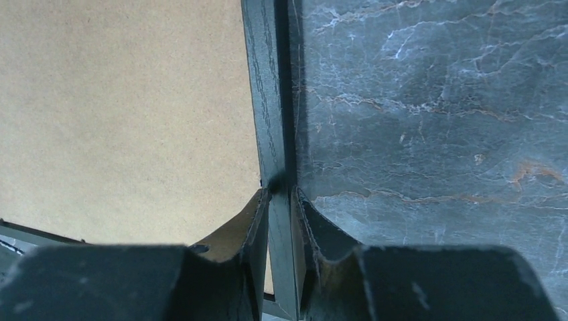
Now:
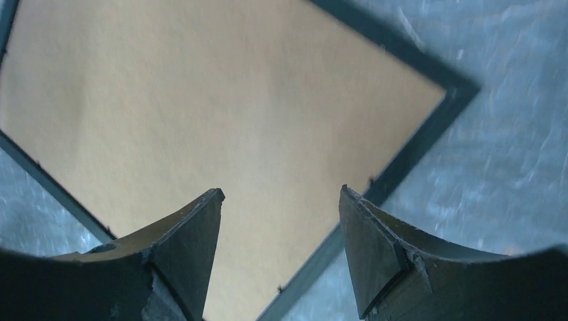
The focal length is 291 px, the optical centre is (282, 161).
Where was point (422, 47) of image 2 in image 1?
out of view
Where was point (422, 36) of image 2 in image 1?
out of view
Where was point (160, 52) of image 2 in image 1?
out of view
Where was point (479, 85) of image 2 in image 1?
out of view
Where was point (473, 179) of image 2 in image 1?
[466, 38]
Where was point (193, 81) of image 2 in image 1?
out of view
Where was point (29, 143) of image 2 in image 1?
out of view
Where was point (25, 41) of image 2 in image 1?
out of view
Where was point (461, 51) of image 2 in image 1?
out of view
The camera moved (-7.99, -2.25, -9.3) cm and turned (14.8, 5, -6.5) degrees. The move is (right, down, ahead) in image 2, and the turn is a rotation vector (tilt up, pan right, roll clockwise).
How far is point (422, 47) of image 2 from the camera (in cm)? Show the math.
In image 1: out of view, so can't triangulate
Depth by eye ≈ 21.2 cm
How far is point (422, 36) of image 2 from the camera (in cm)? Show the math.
In image 1: out of view, so can't triangulate
Depth by eye ≈ 21.1 cm
